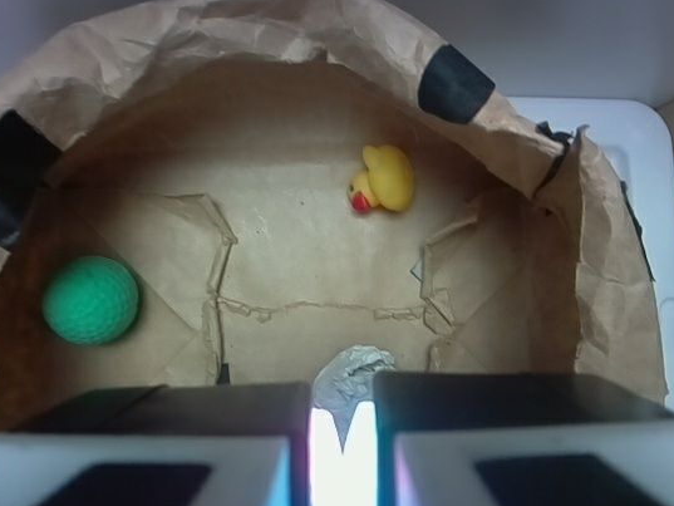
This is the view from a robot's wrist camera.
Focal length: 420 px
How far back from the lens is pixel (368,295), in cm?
21.4 centimetres.
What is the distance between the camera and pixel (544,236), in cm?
20.2 centimetres.
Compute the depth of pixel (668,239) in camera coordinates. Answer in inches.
8.4 inches.
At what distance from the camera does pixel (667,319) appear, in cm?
21.2 centimetres.
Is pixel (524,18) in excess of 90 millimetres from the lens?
Yes.
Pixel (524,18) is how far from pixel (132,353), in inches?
9.1 inches.
